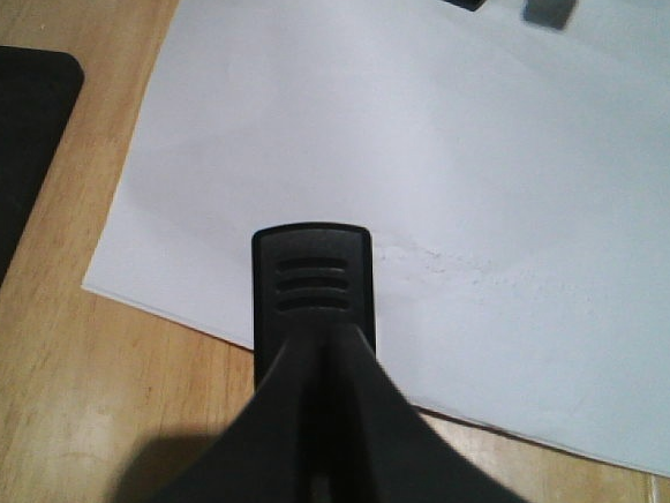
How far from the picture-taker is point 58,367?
0.230 meters

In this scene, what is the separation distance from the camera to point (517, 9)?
28.9 cm

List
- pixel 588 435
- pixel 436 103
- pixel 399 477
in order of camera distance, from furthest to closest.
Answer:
1. pixel 436 103
2. pixel 588 435
3. pixel 399 477

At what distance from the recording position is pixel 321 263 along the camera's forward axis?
14.2cm

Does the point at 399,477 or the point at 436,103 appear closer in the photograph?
the point at 399,477

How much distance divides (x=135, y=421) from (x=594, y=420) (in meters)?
0.169

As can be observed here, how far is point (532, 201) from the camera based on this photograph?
24.4 centimetres

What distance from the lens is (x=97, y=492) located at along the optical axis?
0.694 feet

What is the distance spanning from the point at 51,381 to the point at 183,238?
0.076 metres

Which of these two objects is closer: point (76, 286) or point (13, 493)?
point (13, 493)

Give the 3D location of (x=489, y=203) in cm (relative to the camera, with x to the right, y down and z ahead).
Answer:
(6.6, -2.1, 24.5)

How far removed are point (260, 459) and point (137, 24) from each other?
11.58 inches

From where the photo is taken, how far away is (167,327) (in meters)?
0.232

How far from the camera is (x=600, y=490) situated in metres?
0.204

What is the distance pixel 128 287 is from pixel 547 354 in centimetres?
17.0

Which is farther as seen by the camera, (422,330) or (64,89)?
(64,89)

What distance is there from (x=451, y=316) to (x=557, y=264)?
0.048 meters

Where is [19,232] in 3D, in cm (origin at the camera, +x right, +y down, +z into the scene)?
(-14.0, -0.9, 25.1)

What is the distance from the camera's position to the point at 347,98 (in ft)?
0.891

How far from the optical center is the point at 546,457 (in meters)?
0.208

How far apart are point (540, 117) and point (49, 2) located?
0.275 m

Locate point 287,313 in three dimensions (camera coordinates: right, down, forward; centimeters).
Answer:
(-1.2, 1.5, 14.0)

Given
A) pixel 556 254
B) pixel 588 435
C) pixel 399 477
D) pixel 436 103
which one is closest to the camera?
pixel 399 477
